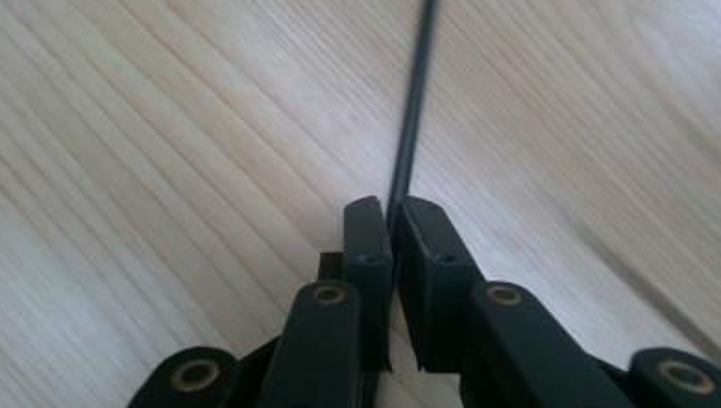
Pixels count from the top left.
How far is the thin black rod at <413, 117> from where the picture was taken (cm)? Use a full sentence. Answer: The thin black rod at <413, 117> has a depth from the camera of 12.1 cm.
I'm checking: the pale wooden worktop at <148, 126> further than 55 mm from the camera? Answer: Yes
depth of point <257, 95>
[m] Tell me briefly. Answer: The distance between the lens and point <257, 95> is 0.121 m.
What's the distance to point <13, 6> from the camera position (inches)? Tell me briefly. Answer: Point <13, 6> sits 4.9 in from the camera.
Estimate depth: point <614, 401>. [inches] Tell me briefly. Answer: The range from the camera to point <614, 401> is 1.9 in.
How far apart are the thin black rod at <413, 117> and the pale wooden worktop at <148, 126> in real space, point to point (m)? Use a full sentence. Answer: The vector from the thin black rod at <413, 117> to the pale wooden worktop at <148, 126> has a length of 0.079 m.
